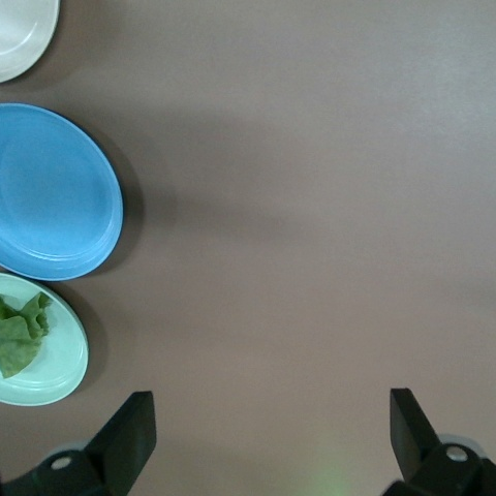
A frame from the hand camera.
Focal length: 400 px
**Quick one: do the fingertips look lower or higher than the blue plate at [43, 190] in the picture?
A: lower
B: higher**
A

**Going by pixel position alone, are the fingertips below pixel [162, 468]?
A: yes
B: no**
B

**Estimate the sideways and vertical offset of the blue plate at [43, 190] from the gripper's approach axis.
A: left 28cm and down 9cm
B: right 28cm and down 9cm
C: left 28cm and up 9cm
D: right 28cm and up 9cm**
C

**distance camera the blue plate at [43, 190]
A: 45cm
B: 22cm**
A

